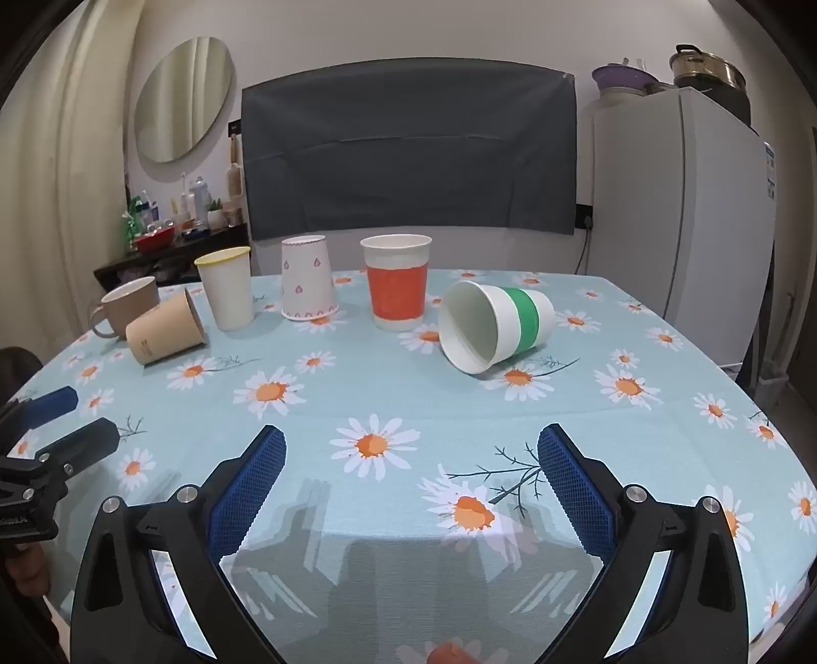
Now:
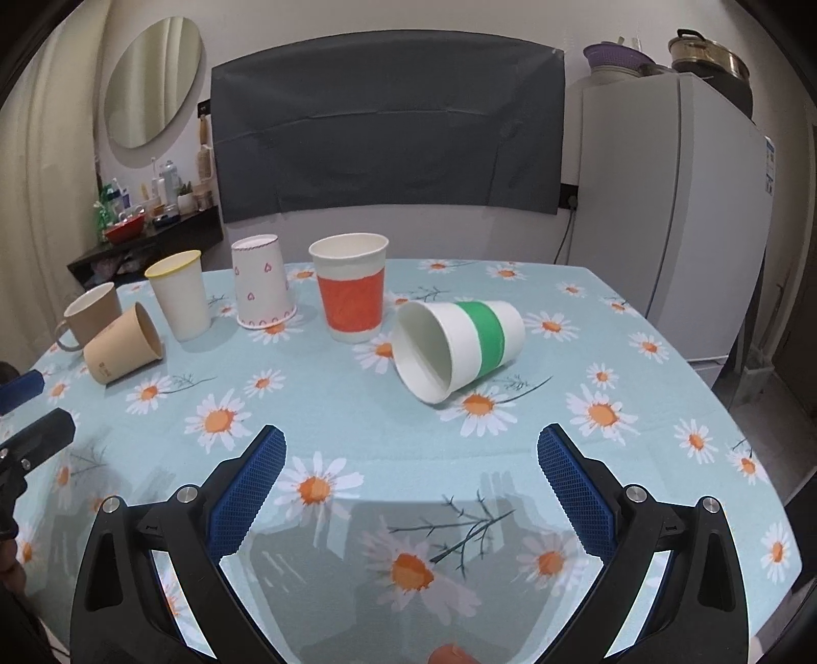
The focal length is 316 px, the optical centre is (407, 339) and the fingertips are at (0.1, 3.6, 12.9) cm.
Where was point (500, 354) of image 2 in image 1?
[534, 334]
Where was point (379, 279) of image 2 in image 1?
[424, 272]
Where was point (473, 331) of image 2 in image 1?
[514, 310]
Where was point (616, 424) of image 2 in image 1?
[641, 394]
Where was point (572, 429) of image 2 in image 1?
[602, 398]
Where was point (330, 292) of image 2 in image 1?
[379, 282]
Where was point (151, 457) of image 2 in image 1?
[195, 425]
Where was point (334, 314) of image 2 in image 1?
[381, 303]
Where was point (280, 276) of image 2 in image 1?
[327, 272]
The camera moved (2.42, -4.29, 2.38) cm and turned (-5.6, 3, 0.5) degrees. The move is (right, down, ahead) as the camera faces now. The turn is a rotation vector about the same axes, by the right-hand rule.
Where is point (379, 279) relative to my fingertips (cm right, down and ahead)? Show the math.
Match in image 1: (424, 272)
Lens distortion: small
Without the rotation = (424, 272) rotated by (5.6, -3, -0.5) degrees = (407, 239)
Disparity in y = 239 - 279 = -40 px
Pixels from centre = 239 - 339 = -100 px
Depth = (focal length * move down - pixels from centre * move ahead) / disparity = (316 * (-4.29) - (-100) * 2.38) / (-40) = (-1355.64 - (-238)) / (-40) = -1117.64 / (-40) = 27.9 cm
Right of the camera = (x - centre x) * depth / focal length = (379 - 407) * 27.9 / 316 = -2.5 cm
Down from the camera = (y - centre y) * depth / focal length = (279 - 339) * 27.9 / 316 = -5.3 cm
Offset = (right, down, depth) - fingertips = (-2.5, -5.3, 27.9) - (0.1, 3.6, 12.9) = (-2.6, -8.9, 15.0) cm
Would closing now pinch that exact spot? no
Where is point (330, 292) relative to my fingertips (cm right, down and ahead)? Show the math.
Match in image 1: (379, 282)
Lens distortion: small
Without the rotation = (379, 282) rotated by (5.6, -3, -0.5) degrees = (361, 249)
Disparity in y = 249 - 292 = -43 px
Pixels from centre = 249 - 339 = -90 px
Depth = (focal length * move down - pixels from centre * move ahead) / disparity = (316 * (-4.29) - (-90) * 2.38) / (-43) = (-1355.64 - (-214.2)) / (-43) = -1141.44 / (-43) = 26.5 cm
Right of the camera ≈ -6.6 cm
Down from the camera ≈ -4.1 cm
Offset = (right, down, depth) - fingertips = (-6.6, -4.1, 26.5) - (0.1, 3.6, 12.9) = (-6.7, -7.7, 13.6) cm
Would closing now pinch that exact spot? no
